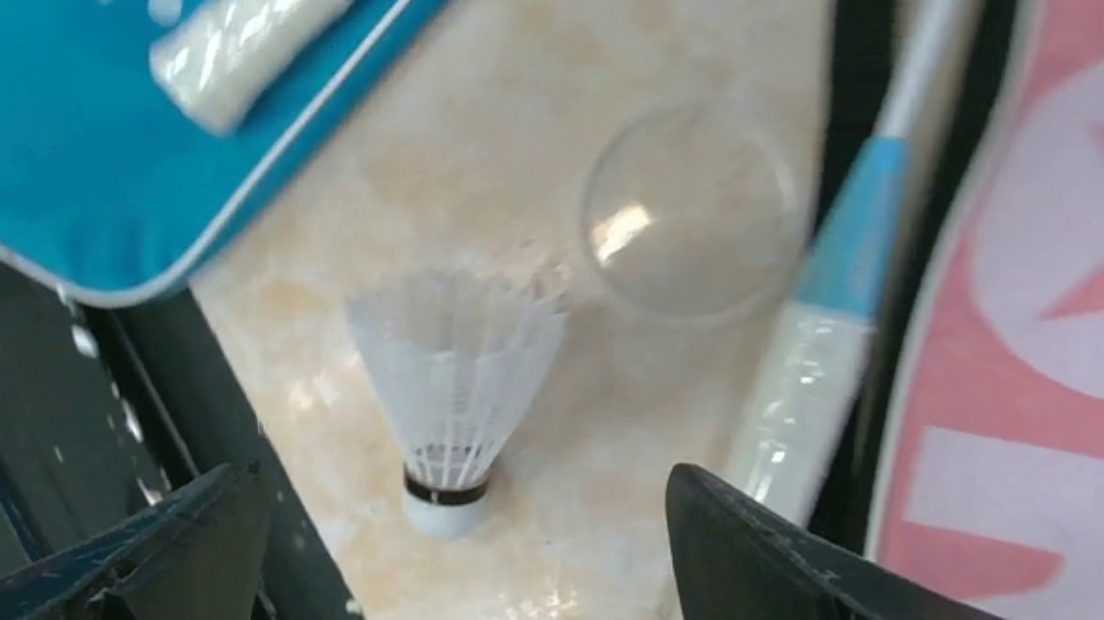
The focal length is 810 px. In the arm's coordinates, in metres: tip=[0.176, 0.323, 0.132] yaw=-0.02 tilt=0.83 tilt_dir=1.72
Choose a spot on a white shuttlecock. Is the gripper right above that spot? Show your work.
White shuttlecock: pixel (454, 329)
Where the gripper would land: (519, 426)
Offset right in the picture ≈ -0.023 m
Offset up in the picture ≈ 0.029 m
Picture right, in the arm's axes = (cos(yaw), sin(yaw)) = (cos(-0.02), sin(-0.02)) = (1.000, -0.020)
Picture up, in the arm's axes = (-sin(yaw), cos(yaw)) = (0.020, 1.000)
Move = offset right × picture right + offset up × picture up = -0.023 × (1.000, -0.020) + 0.029 × (0.020, 1.000) = (-0.022, 0.029) m
New position = tip + move = (0.176, 0.323) + (-0.022, 0.029) = (0.154, 0.352) m
Length of the move = √((-0.022)² + 0.029²) = 0.036 m
Lined up (within 0.02 m)? 0.036 ≥ 0.02, so no
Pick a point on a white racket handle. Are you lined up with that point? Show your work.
White racket handle: pixel (225, 56)
Where the gripper would land: (519, 426)
Offset right in the picture ≈ -0.085 m
Offset up in the picture ≈ 0.106 m
Picture right, in the arm's axes = (cos(yaw), sin(yaw)) = (cos(-0.02), sin(-0.02)) = (1.000, -0.020)
Picture up, in the arm's axes = (-sin(yaw), cos(yaw)) = (0.020, 1.000)
Move = offset right × picture right + offset up × picture up = -0.085 × (1.000, -0.020) + 0.106 × (0.020, 1.000) = (-0.083, 0.108) m
New position = tip + move = (0.176, 0.323) + (-0.083, 0.108) = (0.093, 0.431) m
Length of the move = √((-0.083)² + 0.108²) = 0.136 m
Lined up (within 0.02 m)? 0.136 ≥ 0.02, so no
